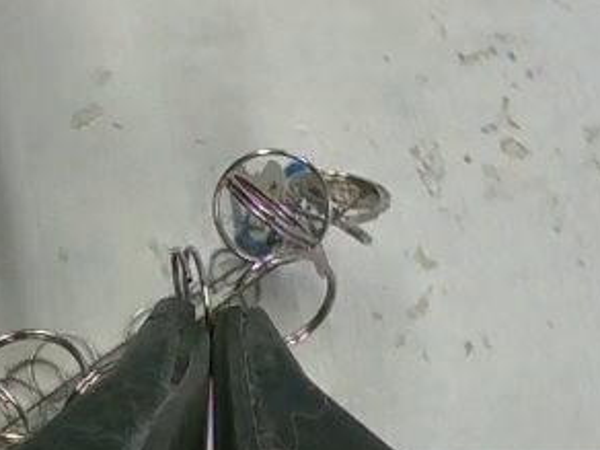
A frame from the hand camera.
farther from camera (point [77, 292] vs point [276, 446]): Point [77, 292]
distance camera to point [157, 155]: 31.1 cm
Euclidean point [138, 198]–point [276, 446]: 22.8 cm
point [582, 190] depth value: 32.7 cm
